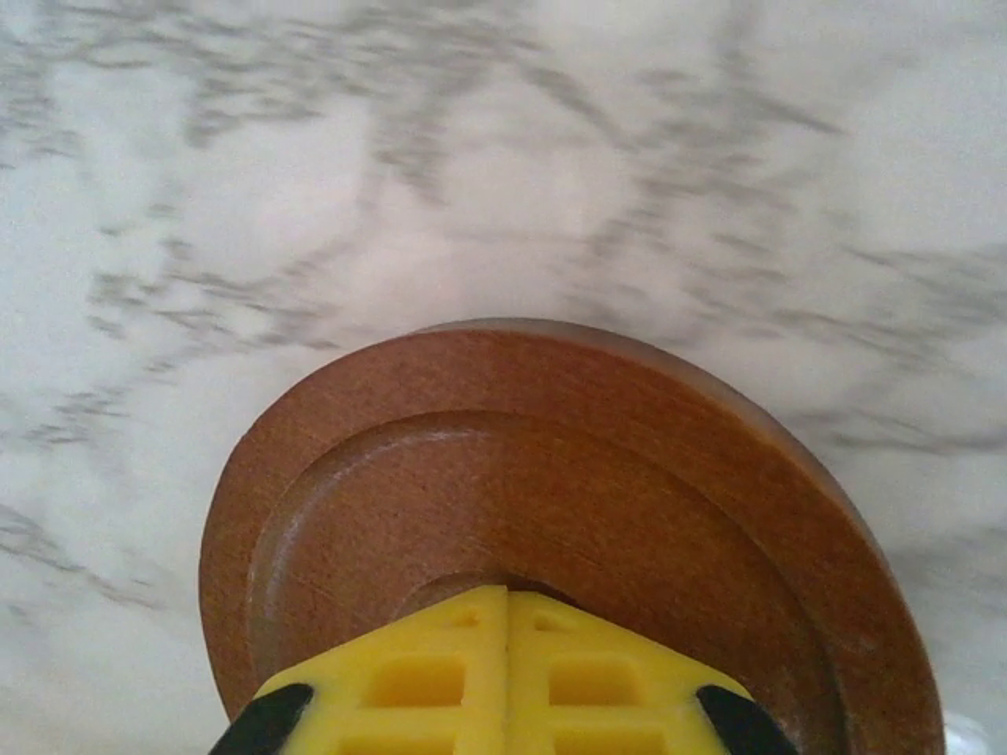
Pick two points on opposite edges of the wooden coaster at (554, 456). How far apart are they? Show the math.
Real size: about 9.2 cm
Opposite edges: (212, 506), (878, 551)
Size in the image = sqrt((878 - 212)^2 + (551 - 506)^2) = 668 px
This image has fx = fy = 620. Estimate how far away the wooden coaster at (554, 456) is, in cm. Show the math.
Depth = focal length * real size / size in the image = 620 * 9.2 / 668 = 8.5 cm
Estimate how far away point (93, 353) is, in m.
0.117
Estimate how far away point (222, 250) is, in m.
0.102
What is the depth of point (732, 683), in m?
0.064
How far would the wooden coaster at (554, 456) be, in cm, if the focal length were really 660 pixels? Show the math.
Depth = focal length * real size / size in the image = 660 * 9.2 / 668 = 9.1 cm
